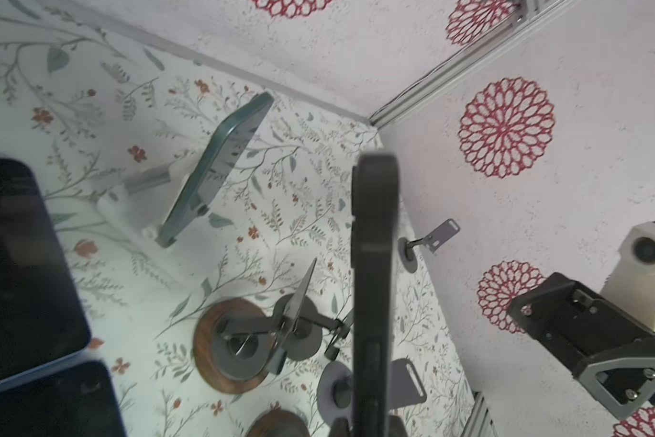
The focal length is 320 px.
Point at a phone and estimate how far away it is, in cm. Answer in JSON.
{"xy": [12, 324], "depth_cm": 21.9}
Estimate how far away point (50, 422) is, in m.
0.219
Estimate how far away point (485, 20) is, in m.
0.674
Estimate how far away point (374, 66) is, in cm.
68.0
